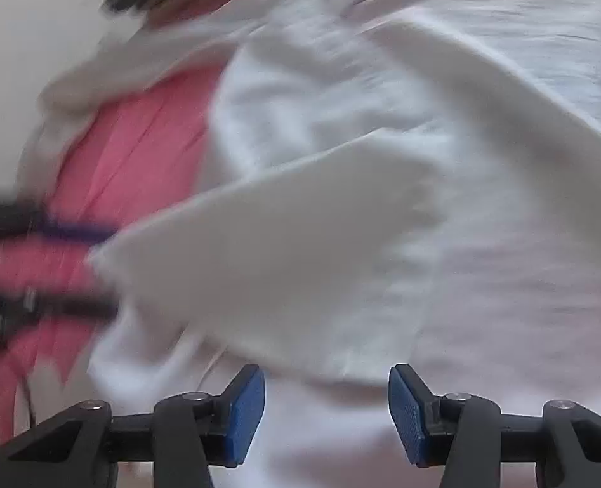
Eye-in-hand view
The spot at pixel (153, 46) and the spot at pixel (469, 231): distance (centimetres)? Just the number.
40
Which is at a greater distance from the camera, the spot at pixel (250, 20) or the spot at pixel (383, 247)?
spot at pixel (250, 20)
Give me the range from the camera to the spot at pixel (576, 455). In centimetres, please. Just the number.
6
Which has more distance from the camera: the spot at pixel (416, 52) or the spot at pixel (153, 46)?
spot at pixel (153, 46)
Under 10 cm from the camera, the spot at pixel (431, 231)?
no
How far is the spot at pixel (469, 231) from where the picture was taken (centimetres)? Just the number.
20
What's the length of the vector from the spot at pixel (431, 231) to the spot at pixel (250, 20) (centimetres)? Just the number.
29
